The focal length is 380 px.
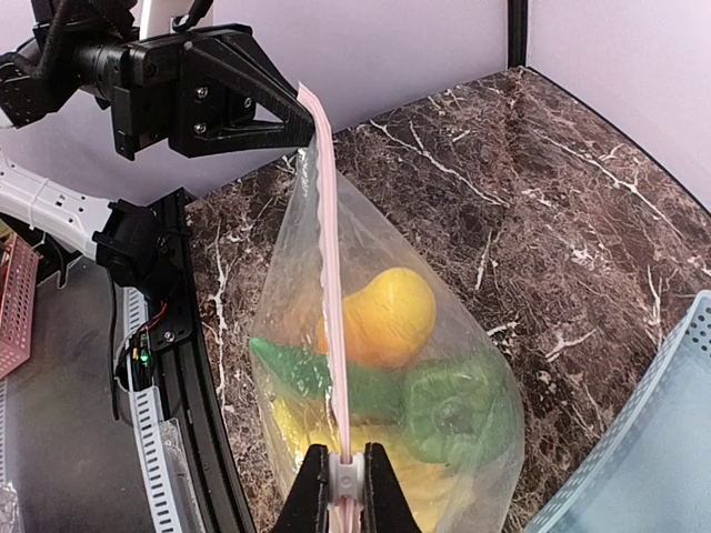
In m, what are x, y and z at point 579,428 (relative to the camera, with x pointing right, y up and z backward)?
(0.228, -0.157, -0.300)

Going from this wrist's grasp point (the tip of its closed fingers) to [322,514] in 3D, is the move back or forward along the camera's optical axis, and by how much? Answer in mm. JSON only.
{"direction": "back", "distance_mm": 28}

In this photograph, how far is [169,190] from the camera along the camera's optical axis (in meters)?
0.634

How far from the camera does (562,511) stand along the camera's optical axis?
8.02 inches

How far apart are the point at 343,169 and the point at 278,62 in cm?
20.1

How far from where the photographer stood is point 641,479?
249mm

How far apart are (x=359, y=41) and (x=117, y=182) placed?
47.9cm

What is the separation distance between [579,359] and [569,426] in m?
0.073

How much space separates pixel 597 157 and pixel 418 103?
31.6 cm

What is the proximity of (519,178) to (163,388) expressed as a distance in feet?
1.800

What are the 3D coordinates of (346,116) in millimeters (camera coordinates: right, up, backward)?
(2, 270, -644)

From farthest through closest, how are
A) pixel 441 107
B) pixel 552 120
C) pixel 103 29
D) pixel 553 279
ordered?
pixel 441 107 → pixel 552 120 → pixel 553 279 → pixel 103 29

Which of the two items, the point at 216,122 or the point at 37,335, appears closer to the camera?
the point at 216,122

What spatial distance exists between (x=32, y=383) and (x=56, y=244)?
0.262m

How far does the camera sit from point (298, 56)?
0.530 metres

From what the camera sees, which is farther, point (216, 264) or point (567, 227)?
point (216, 264)

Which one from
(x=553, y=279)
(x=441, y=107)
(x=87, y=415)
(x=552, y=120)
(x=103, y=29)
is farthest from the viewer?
(x=441, y=107)

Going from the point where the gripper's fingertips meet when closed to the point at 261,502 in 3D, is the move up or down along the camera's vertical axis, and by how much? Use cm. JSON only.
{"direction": "down", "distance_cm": 18.7}

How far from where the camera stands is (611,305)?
354 millimetres

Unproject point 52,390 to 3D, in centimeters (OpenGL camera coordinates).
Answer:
(-46.3, -19.5, -45.8)

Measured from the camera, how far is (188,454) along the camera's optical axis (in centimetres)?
37.1

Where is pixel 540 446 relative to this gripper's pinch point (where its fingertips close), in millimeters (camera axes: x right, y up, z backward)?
(185, -119, -208)

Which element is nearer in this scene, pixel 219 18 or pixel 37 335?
pixel 219 18

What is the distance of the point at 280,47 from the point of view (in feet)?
1.672

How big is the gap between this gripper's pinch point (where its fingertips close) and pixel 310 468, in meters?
0.018

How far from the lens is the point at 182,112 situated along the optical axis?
177 mm

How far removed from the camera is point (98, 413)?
0.420m
